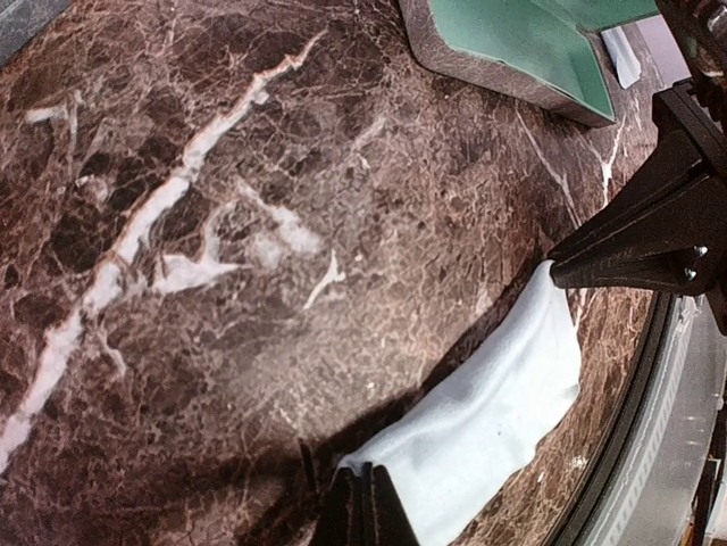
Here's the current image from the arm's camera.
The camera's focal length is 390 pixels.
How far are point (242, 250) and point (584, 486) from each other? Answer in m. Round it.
0.22 metres

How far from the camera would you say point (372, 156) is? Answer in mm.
114 millimetres

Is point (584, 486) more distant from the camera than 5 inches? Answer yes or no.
yes

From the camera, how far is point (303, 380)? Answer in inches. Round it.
4 inches

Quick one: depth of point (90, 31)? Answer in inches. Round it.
3 inches

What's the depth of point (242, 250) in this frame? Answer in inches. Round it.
4 inches

